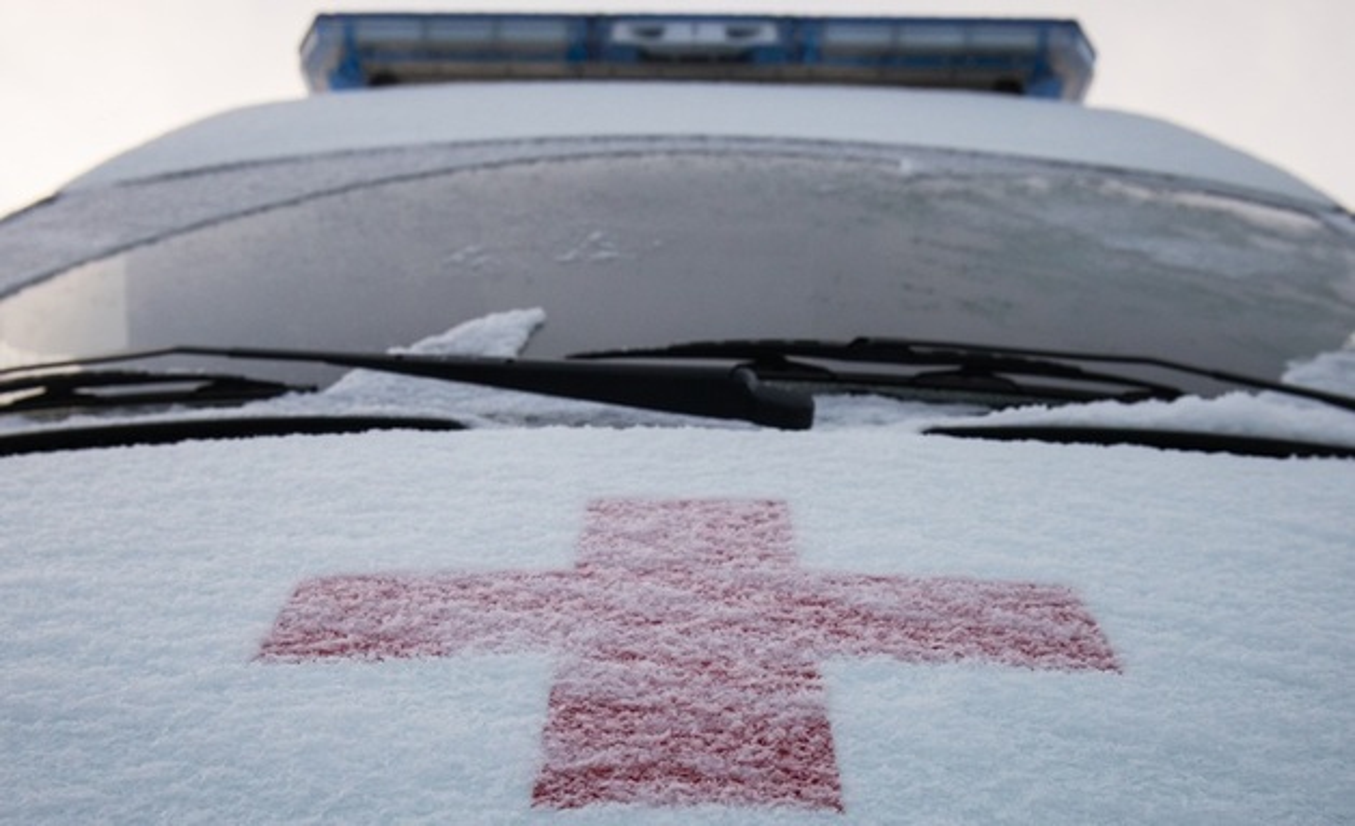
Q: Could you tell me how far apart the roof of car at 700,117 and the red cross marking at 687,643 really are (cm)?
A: 94 cm.
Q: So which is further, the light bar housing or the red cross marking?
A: The light bar housing.
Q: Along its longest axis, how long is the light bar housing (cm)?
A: 110 cm.
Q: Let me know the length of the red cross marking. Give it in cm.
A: 53 cm.
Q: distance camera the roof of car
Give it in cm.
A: 213 cm.
